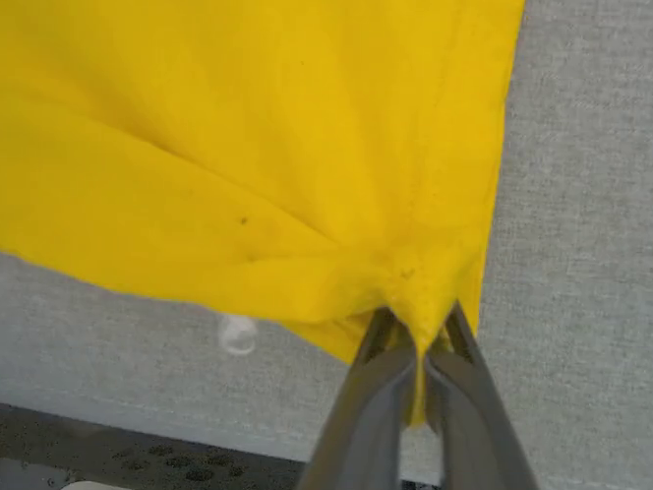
(1) depth from camera for the garment at x=164, y=86
I need it in centimeters.
Solution: 14.6
(2) I want to know how far the point at x=148, y=40 is from the garment at x=164, y=86. I need it in centimeters.
Solution: 1.4
(3) Can you tell how far the point at x=288, y=361 is from the camera (centimeters)?
Solution: 15.6
(4) Estimate how far from the lens the point at x=175, y=127 is. I need it in centimeters.
Solution: 14.7
(5) Do you think the point at x=185, y=336 or the point at x=501, y=270 is closer to the camera?
Solution: point at x=501, y=270
(6) What's the depth to the point at x=148, y=40 (centimeters)?
Solution: 14.6
(7) So how far is the point at x=501, y=270 from the point at x=175, y=127 (centimeters)?
Solution: 10.1
(8) Find which of the point at x=54, y=312 and the point at x=313, y=90 lies farther from the camera.
Solution: point at x=54, y=312
